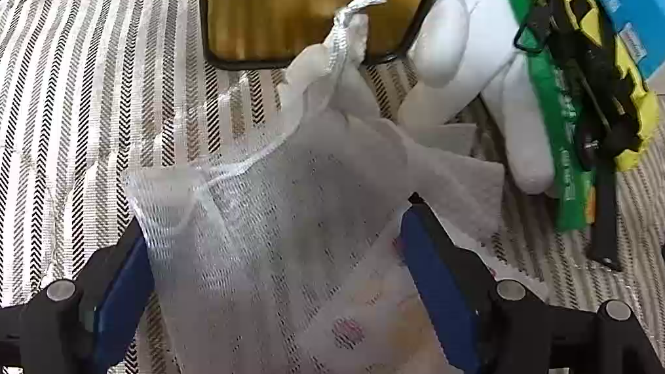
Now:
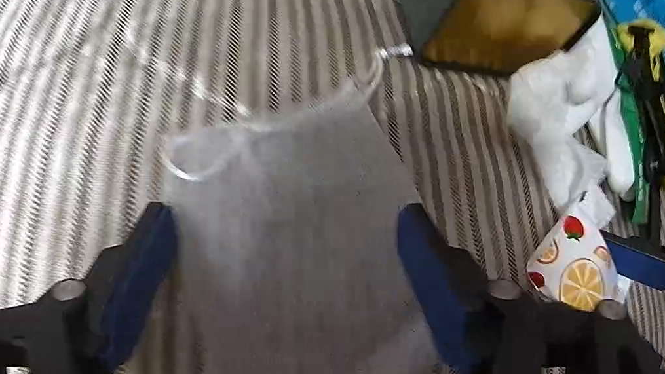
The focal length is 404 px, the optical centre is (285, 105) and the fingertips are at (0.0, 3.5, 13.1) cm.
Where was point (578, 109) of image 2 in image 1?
[438, 89]
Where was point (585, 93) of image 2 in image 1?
[438, 63]
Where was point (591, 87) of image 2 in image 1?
[446, 53]
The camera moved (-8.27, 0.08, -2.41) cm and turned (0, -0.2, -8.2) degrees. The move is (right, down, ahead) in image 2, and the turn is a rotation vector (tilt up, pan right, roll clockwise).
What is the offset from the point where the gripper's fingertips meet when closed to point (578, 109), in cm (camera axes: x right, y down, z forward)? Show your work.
Same point in image 1: (438, 89)
Lens distortion: too large to triangulate
Depth ≈ 15.4 cm
Right of the camera ≈ 13.8 cm
Down from the camera ≈ 0.2 cm
From the fingertips = (right, down, depth) − fingertips = (13.8, 0.2, 15.4) − (0.0, 3.5, 13.1) = (13.8, -3.3, 2.3) cm
Between the fingers? no
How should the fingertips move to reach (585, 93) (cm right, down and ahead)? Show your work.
Same point in image 1: (438, 63)
Lens distortion: too large to triangulate
Depth ≈ 14.4 cm
Right of the camera ≈ 13.4 cm
Down from the camera ≈ -0.6 cm
From the fingertips = (right, down, depth) − fingertips = (13.4, -0.6, 14.4) − (0.0, 3.5, 13.1) = (13.4, -4.1, 1.3) cm
Between the fingers? no
